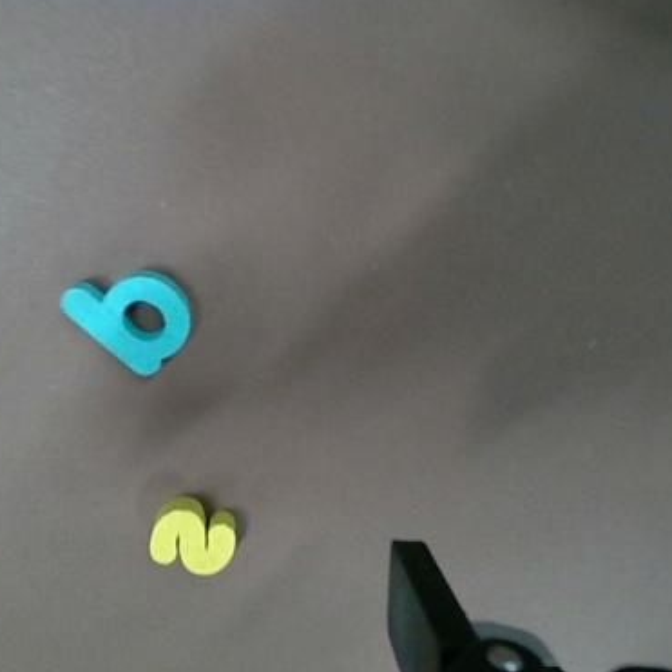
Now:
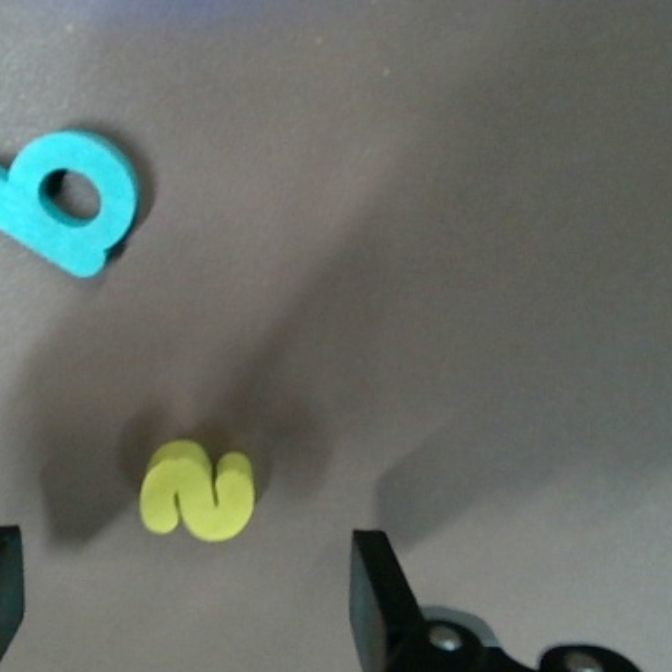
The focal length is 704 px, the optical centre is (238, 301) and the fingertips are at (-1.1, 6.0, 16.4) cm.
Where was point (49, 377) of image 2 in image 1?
[101, 438]
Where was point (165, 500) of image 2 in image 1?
[169, 540]
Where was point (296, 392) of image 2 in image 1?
[277, 472]
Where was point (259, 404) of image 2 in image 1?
[249, 479]
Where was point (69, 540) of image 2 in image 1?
[91, 562]
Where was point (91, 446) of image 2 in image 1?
[121, 491]
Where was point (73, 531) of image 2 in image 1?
[96, 555]
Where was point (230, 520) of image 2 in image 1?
[215, 560]
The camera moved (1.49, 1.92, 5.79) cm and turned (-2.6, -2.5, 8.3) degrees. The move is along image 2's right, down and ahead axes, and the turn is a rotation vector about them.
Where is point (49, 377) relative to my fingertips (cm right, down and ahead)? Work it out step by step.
In image 1: (101, 438)
Lens distortion: small
Without the rotation = (101, 438) rotated by (2.6, 2.5, -8.3) degrees = (152, 420)
Disparity in x = 152 - 49 = 103 px
Pixels from centre = 152 - 238 = -86 px
Depth = (focal length · move right - pixels from centre · move ahead) / disparity = (704 · 1.49 - (-86) · 5.79) / 103 = (1048.96 - (-497.94)) / 103 = 1546.9 / 103 = 15.0 cm
Right of the camera = (x - centre x) · depth / focal length = (49 - 238) · 15.0 / 704 = -4.0 cm
Down from the camera = (y - centre y) · depth / focal length = (377 - 301) · 15.0 / 704 = 1.6 cm
Offset = (right, down, depth) - fingertips = (-4.0, 1.6, 15.0) - (-1.1, 6.0, 16.4) = (-2.9, -4.4, -1.4) cm
Would the fingertips close on that exact spot? no
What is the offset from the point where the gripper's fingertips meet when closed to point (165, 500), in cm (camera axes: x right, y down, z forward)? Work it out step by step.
In image 1: (169, 540)
Lens distortion: small
Without the rotation = (169, 540) rotated by (2.6, 2.5, -8.3) degrees = (233, 510)
Disparity in x = 233 - 165 = 68 px
Pixels from centre = 233 - 238 = -5 px
Depth = (focal length · move right - pixels from centre · move ahead) / disparity = (704 · 1.49 - (-5) · 5.79) / 68 = (1048.96 - (-28.95)) / 68 = 1077.91 / 68 = 15.9 cm
Right of the camera = (x - centre x) · depth / focal length = (165 - 238) · 15.9 / 704 = -1.6 cm
Down from the camera = (y - centre y) · depth / focal length = (500 - 301) · 15.9 / 704 = 4.5 cm
Offset = (right, down, depth) - fingertips = (-1.6, 4.5, 15.9) - (-1.1, 6.0, 16.4) = (-0.5, -1.5, -0.5) cm
Would the fingertips close on that exact spot? maybe
